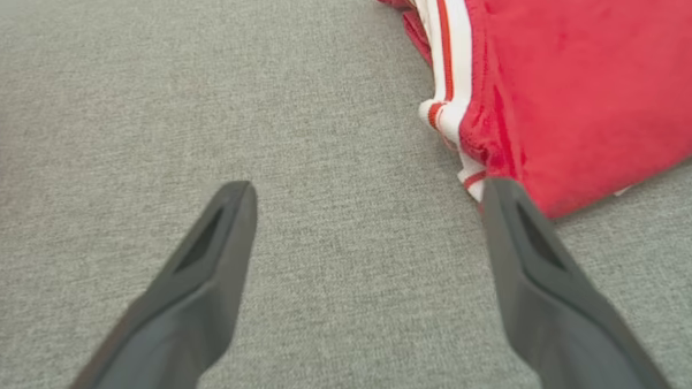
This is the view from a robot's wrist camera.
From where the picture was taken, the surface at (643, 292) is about 177 millimeters away.
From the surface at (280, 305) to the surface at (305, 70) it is 126 millimeters.
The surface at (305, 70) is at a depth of 268 millimeters.
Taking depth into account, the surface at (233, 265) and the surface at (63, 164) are 180 millimeters apart.
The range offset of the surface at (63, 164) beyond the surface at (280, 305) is 52 millimeters.
